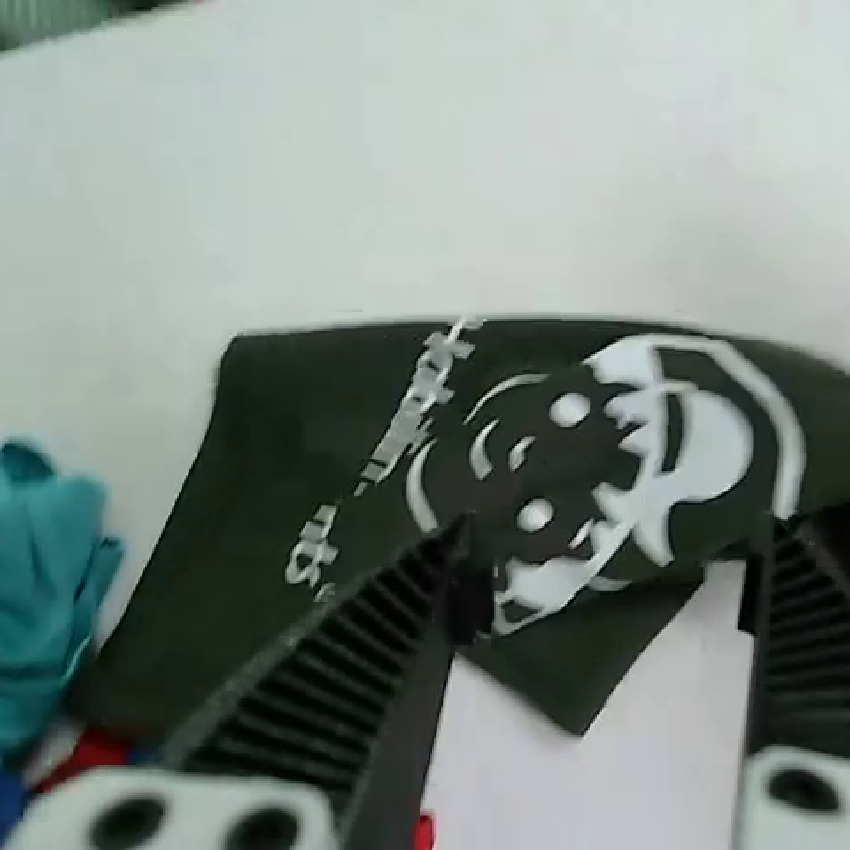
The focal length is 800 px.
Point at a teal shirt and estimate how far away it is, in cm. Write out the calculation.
Pixel: (29, 585)
Edge pixels: (45, 455), (45, 730)
Size in pixels = 730 - 455 = 275 px
Real size ≈ 10.9 cm
Depth = focal length · real size / size in pixels = 800 · 10.9 / 275 = 31.7 cm
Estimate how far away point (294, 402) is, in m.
0.339
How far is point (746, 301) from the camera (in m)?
0.324
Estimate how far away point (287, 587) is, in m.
0.324
